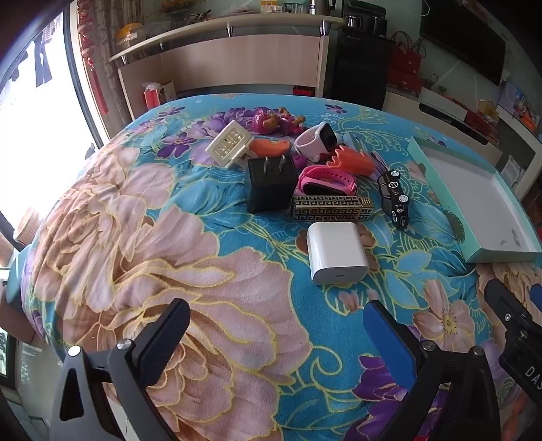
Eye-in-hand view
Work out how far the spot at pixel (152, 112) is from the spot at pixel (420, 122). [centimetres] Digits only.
153.7
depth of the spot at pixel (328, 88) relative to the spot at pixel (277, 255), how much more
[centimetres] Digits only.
94.0
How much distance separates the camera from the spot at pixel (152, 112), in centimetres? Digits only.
38.9
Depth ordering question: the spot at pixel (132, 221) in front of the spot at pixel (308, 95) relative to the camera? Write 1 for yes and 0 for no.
1
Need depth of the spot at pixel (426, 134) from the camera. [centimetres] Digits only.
33.8
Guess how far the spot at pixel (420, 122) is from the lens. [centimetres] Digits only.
101.2
